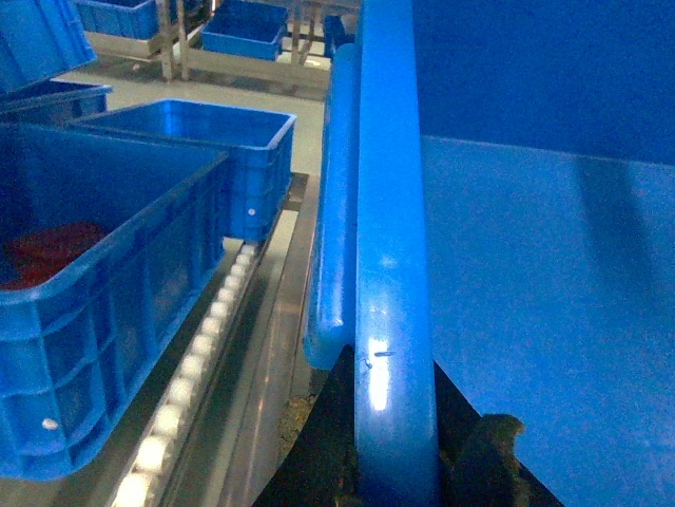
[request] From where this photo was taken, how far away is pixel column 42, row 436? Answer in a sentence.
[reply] Looking through the camera, pixel column 42, row 436 is about 11.8in away.
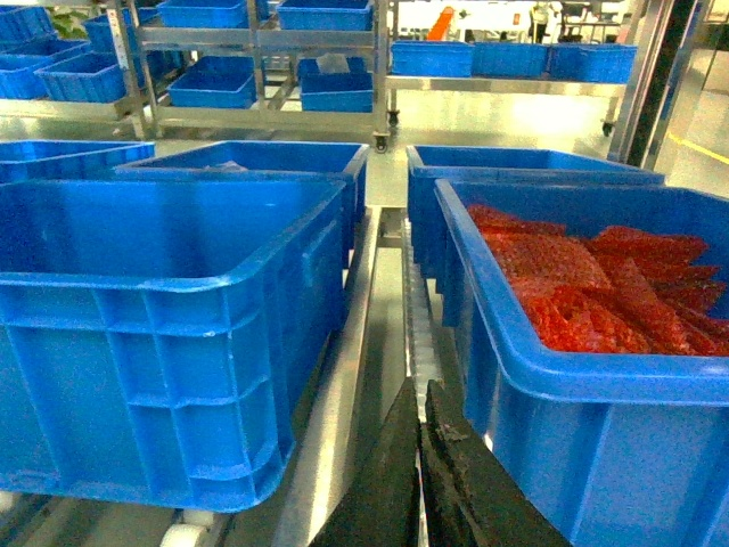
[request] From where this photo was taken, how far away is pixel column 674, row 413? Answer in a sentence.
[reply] Looking through the camera, pixel column 674, row 413 is about 7.9in away.
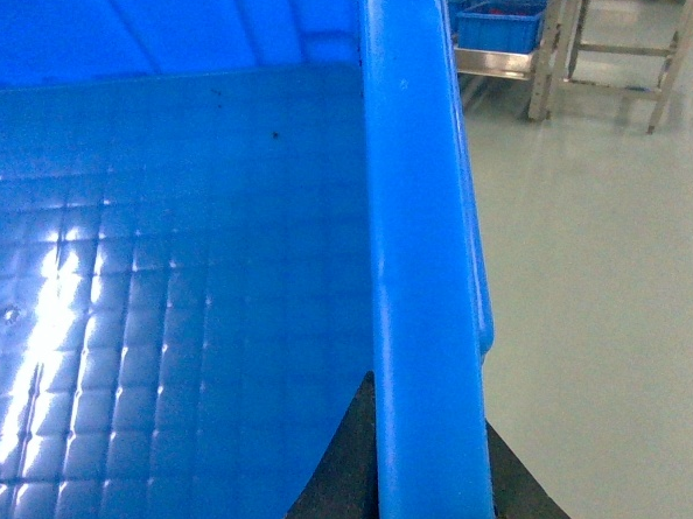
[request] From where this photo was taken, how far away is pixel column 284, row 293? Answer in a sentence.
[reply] Looking through the camera, pixel column 284, row 293 is about 9.5in away.
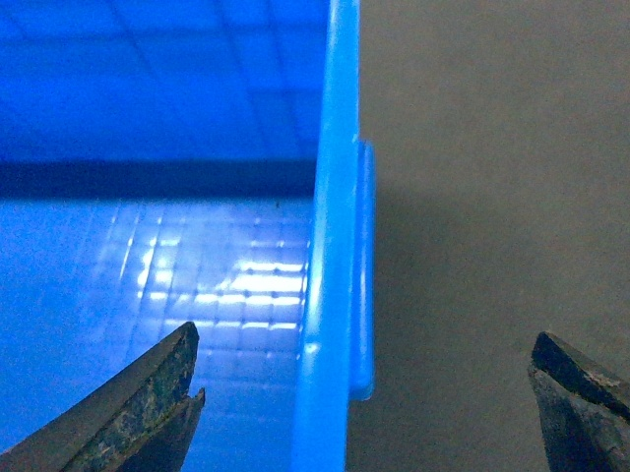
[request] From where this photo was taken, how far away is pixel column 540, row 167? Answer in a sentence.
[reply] Looking through the camera, pixel column 540, row 167 is about 13.8in away.
